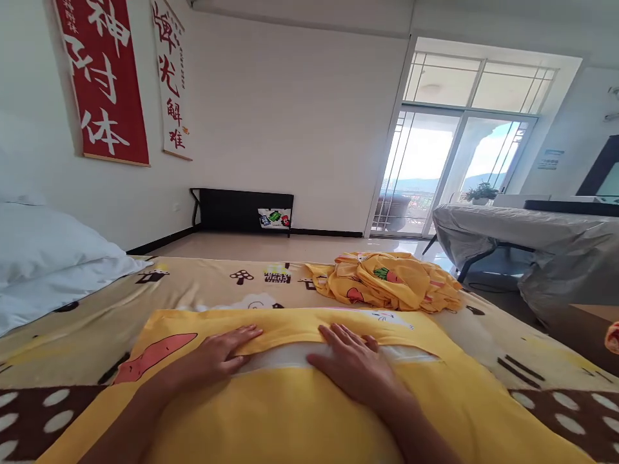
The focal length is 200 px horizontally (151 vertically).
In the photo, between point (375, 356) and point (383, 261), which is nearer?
point (375, 356)

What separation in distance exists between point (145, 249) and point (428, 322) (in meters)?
2.134

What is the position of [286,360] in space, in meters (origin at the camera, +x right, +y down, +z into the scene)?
(-0.037, 0.266, 0.312)

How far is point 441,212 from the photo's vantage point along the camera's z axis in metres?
1.539

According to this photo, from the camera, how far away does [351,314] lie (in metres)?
0.430

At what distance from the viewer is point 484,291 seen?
1.712 metres

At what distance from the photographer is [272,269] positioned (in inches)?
33.24

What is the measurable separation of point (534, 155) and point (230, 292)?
179.70 inches

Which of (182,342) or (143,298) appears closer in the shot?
(182,342)

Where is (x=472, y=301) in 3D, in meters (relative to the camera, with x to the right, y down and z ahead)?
(0.538, 0.306, 0.688)

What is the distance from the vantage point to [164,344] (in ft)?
1.194

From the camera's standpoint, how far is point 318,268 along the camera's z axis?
2.763ft

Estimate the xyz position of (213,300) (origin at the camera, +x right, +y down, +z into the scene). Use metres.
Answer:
(-0.292, 0.276, 0.601)

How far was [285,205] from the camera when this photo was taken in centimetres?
241.9

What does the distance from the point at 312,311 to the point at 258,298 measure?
0.255 meters

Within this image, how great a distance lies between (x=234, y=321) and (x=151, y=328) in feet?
0.606

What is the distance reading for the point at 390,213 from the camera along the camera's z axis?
3104 millimetres

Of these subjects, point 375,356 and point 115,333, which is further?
point 115,333

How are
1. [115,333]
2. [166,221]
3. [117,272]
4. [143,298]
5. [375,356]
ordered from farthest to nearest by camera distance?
[166,221] → [117,272] → [143,298] → [115,333] → [375,356]

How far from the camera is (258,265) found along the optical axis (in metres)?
0.875

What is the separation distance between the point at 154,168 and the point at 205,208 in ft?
3.242

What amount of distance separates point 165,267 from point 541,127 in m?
4.641

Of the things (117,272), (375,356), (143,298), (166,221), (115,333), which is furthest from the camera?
(166,221)
